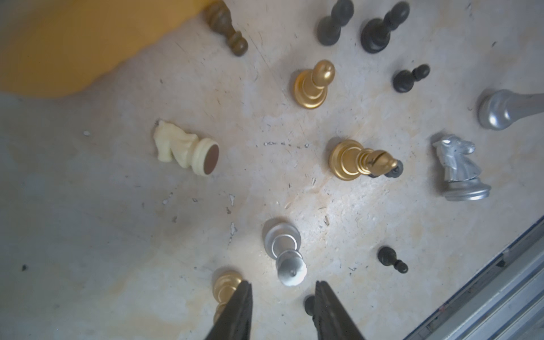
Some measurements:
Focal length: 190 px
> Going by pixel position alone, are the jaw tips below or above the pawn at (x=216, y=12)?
below
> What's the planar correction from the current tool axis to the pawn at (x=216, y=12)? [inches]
left 1.5 inches / up 4.7 inches
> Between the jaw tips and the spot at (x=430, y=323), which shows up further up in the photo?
the jaw tips
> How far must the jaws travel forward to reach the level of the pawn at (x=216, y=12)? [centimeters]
8.4 centimeters
